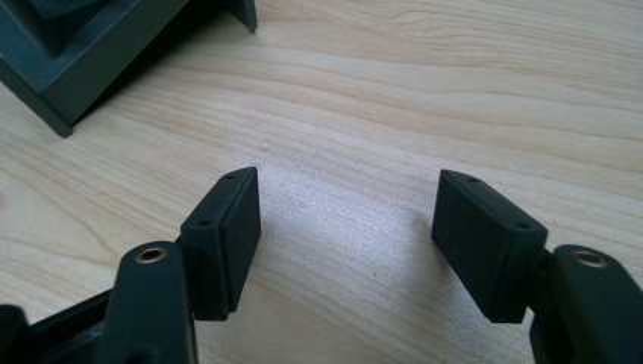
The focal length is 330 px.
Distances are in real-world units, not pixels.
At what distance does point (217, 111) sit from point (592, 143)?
147 millimetres

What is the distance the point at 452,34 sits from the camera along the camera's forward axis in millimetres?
157

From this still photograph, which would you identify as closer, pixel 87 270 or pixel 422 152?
pixel 87 270

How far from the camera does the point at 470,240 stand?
0.08m

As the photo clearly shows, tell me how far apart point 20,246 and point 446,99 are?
0.16m

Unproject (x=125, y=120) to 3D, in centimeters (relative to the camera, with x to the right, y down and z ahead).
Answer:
(-7.7, -2.4, 12.9)

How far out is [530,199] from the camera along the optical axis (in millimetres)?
115

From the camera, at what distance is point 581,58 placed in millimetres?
150

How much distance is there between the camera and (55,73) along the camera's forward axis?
11.3 centimetres

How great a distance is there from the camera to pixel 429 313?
3.80 inches

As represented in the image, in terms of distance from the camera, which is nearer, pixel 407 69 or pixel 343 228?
pixel 343 228

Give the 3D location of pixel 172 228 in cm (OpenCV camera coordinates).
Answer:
(-4.9, 1.5, 10.8)

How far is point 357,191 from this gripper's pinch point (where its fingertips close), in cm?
0.6

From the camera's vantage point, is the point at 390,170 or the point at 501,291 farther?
the point at 390,170

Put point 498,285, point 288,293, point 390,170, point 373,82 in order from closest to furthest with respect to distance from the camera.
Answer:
point 498,285, point 288,293, point 390,170, point 373,82

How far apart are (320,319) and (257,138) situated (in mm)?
68

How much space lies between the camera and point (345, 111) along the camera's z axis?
0.13m

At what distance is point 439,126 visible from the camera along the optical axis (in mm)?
130

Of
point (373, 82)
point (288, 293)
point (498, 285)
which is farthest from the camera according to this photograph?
point (373, 82)

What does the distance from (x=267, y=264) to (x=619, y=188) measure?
0.13 meters

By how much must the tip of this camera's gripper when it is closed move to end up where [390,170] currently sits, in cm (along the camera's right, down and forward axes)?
(1.6, -1.1, 0.7)

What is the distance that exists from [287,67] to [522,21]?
0.12 meters

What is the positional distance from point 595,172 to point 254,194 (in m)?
0.12

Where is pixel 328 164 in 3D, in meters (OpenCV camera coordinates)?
(0.003, -0.006, 0.121)

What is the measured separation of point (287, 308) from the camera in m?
0.10

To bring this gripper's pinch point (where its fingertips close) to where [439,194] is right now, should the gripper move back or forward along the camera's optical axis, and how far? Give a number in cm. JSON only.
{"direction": "back", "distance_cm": 2.1}

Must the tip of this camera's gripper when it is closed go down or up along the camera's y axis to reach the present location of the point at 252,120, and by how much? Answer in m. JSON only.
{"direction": "up", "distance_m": 0.031}
